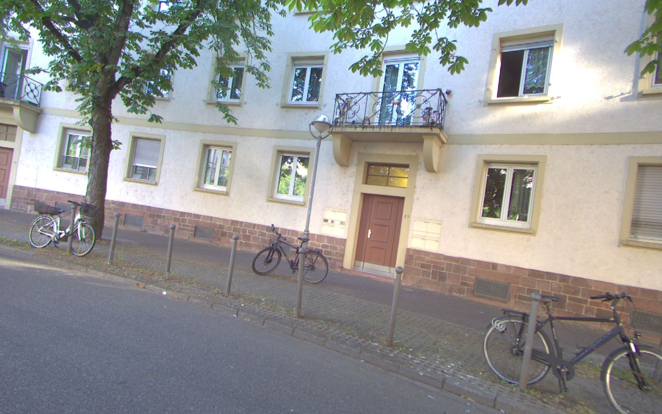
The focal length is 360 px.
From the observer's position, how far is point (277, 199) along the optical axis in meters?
11.6

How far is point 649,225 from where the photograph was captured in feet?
23.6

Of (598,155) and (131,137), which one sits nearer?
(598,155)

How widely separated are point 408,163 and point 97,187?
841 centimetres

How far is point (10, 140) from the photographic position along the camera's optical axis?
50.7 ft

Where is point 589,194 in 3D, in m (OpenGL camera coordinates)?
(5.62, 0.26, -7.75)

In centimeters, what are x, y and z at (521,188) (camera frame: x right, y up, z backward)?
(481, 45, -905)

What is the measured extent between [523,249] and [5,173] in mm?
18567

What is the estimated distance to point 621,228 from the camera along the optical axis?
7352 mm

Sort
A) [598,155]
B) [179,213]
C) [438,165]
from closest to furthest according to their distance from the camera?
[598,155] → [438,165] → [179,213]

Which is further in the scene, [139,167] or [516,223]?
[139,167]

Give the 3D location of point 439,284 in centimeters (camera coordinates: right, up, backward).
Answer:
(280, -193, -915)

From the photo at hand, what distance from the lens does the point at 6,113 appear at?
46.6ft

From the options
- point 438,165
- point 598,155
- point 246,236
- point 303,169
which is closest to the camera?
point 598,155

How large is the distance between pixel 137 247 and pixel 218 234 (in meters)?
2.84

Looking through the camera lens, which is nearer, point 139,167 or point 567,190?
point 567,190

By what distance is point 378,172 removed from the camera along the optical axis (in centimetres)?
1180

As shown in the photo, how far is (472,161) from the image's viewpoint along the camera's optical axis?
9.13 meters

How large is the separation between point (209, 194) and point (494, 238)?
9.22m

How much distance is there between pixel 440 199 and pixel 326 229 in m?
3.49

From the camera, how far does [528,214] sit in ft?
27.7

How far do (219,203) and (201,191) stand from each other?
2.63 feet

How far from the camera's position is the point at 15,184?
1410 cm
